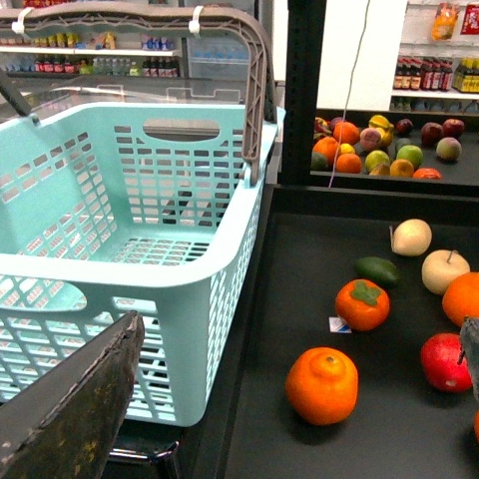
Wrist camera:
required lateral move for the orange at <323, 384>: Right.
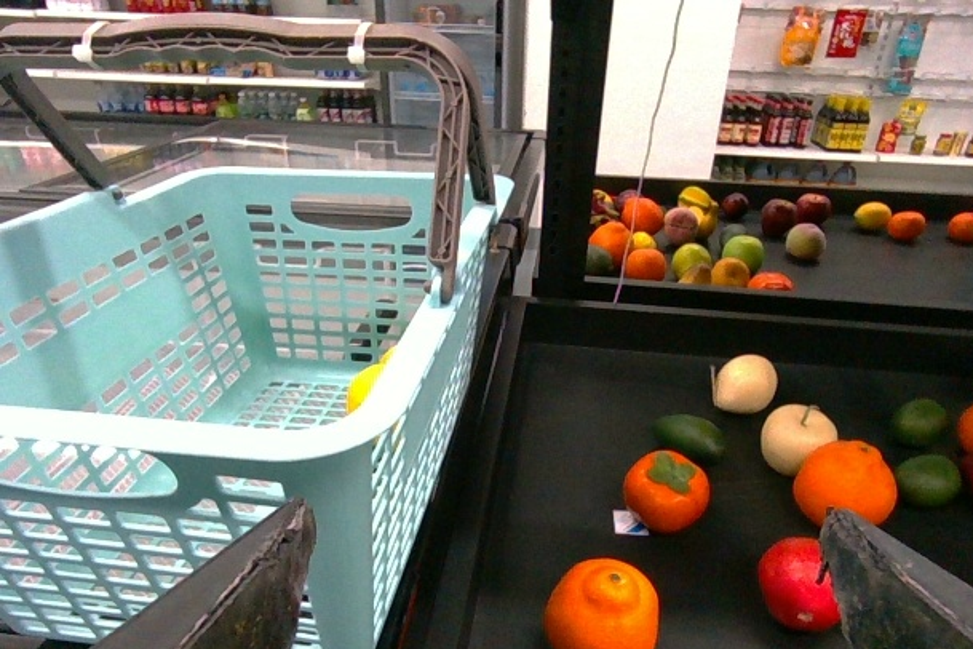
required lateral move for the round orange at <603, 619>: Right.
